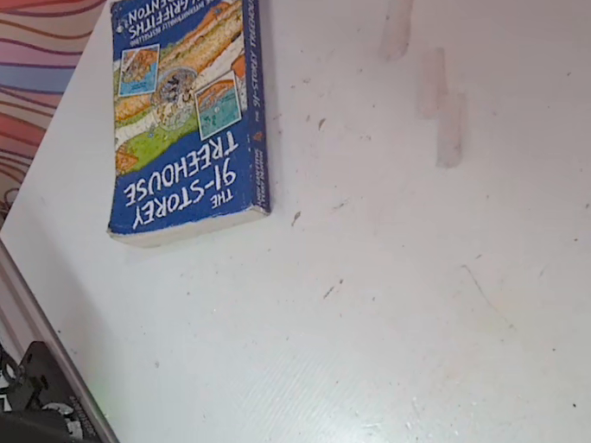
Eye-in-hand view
**Question:** What distance is the surface at (158, 211) from the camera at (mm)? Roughly is fine.
**Answer:** 444 millimeters, roughly.

**Question:** Order the surface at (157, 140) and the surface at (502, 131) by distance to the camera: which is closest?
**Answer:** The nearer one is the surface at (502, 131).

**Question:** Which lies at a shorter distance from the camera: the surface at (438, 227) or the surface at (221, 108)?
**Answer:** The surface at (438, 227).

